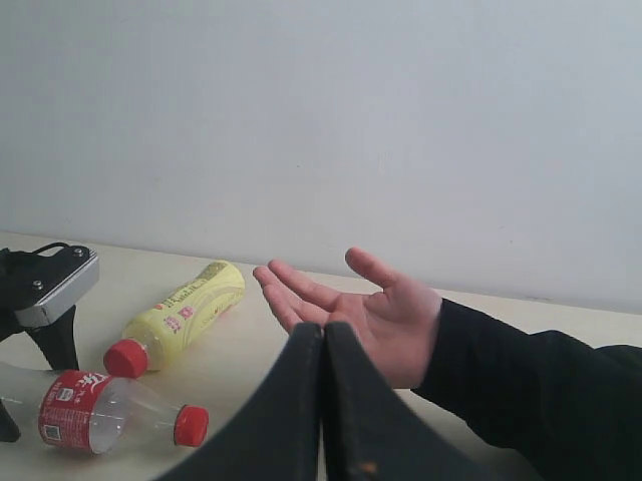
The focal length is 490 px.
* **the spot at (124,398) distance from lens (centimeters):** 43.4
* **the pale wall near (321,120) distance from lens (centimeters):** 67.8
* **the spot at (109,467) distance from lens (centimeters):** 41.8
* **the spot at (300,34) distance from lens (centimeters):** 63.9
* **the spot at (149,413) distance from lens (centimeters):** 43.3
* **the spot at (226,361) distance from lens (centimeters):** 55.2
